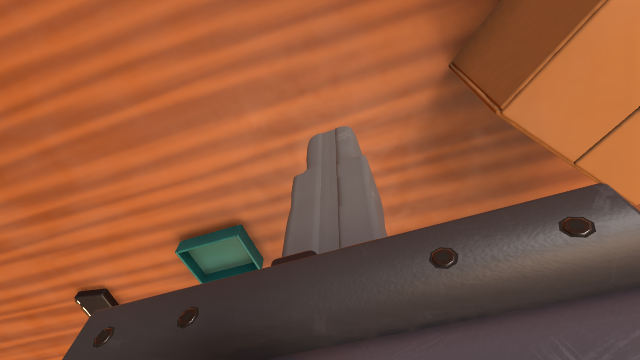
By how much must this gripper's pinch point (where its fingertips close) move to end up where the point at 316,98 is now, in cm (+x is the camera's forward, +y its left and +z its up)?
(10.4, 1.0, 4.7)

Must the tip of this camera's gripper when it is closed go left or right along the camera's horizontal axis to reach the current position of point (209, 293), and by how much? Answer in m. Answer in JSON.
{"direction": "left", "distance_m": 0.030}

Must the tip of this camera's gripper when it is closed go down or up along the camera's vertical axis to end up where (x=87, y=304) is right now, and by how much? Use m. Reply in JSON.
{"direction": "down", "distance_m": 0.151}

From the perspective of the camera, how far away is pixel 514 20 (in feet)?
0.642

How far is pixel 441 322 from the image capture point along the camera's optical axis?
2.05 inches

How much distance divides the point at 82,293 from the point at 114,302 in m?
0.034

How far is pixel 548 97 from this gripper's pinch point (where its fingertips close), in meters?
0.105

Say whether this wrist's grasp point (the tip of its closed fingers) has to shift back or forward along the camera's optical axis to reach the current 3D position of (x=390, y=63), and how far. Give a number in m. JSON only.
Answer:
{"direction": "forward", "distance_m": 0.089}

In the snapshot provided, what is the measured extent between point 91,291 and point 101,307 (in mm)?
21

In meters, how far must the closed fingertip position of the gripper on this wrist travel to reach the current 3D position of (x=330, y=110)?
0.116

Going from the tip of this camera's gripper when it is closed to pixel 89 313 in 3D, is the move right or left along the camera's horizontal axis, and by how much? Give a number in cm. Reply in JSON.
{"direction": "left", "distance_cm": 26.7}

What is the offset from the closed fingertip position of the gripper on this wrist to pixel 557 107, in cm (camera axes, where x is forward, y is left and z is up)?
(1.3, -10.7, 2.1)

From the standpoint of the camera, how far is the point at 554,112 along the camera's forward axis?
17.0cm

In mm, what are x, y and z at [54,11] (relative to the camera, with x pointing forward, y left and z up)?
(231, 175, 111)

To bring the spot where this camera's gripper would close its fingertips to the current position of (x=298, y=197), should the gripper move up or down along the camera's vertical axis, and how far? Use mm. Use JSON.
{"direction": "down", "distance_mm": 19}

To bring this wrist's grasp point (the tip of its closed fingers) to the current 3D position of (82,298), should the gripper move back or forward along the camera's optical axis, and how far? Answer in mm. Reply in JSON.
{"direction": "forward", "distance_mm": 225}

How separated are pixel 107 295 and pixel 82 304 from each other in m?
0.031

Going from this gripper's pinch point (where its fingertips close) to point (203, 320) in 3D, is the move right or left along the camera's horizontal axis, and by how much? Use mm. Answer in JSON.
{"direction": "left", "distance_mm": 30}

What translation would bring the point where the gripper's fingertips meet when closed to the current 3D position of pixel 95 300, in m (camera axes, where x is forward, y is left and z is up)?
(0.226, 0.252, -0.145)

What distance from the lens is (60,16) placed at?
23.2 centimetres
